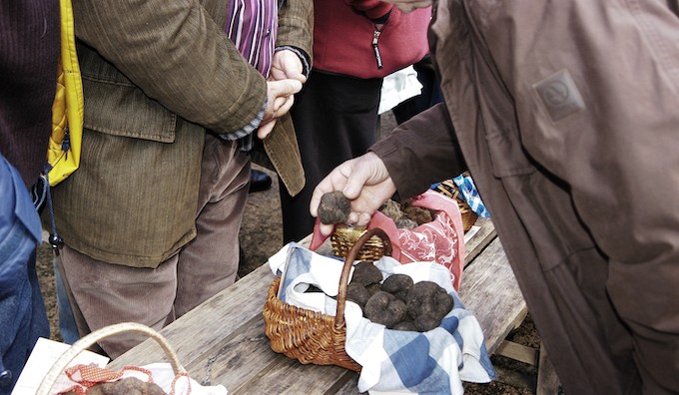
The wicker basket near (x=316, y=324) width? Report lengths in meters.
~0.224 m
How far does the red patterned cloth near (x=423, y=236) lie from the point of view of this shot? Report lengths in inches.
~84.6 in
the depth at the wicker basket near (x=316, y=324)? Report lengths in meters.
~1.838 m
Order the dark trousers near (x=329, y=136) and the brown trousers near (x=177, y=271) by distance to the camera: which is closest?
the brown trousers
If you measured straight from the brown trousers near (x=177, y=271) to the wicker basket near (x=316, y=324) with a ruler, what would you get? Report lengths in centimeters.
~60.4 cm
